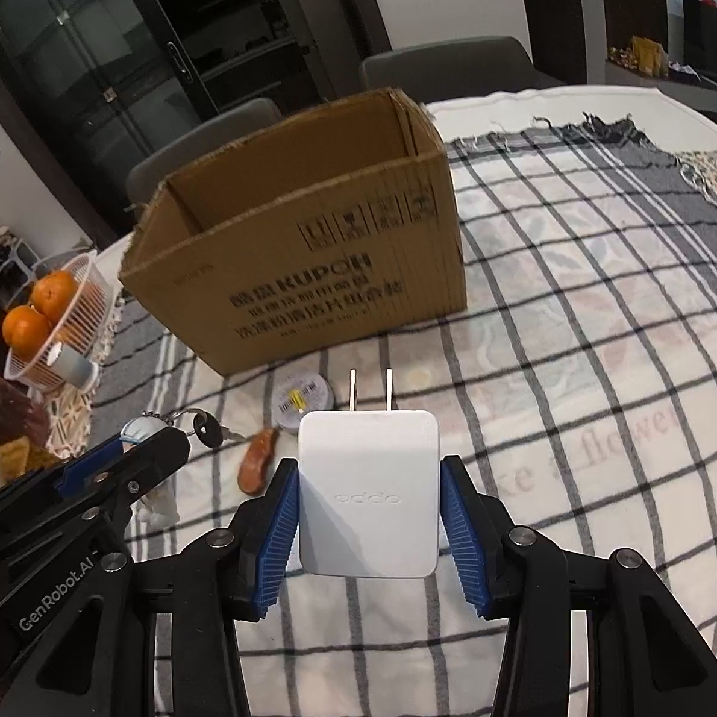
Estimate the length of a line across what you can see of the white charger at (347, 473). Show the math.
True size ≈ 4.3 cm
Edge pixels: (299, 473), (438, 473)
Size in pixels = 438 − 299 = 139 px
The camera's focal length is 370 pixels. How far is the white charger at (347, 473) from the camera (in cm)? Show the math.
Distance = focal length × true size ÷ size in pixels = 370 × 4.3 ÷ 139 = 11.4 cm
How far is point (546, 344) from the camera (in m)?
0.263
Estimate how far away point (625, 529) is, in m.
0.182
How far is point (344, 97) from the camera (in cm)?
132.5
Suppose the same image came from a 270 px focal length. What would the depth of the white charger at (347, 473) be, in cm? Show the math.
Distance = focal length × true size ÷ size in pixels = 270 × 4.3 ÷ 139 = 8.4 cm
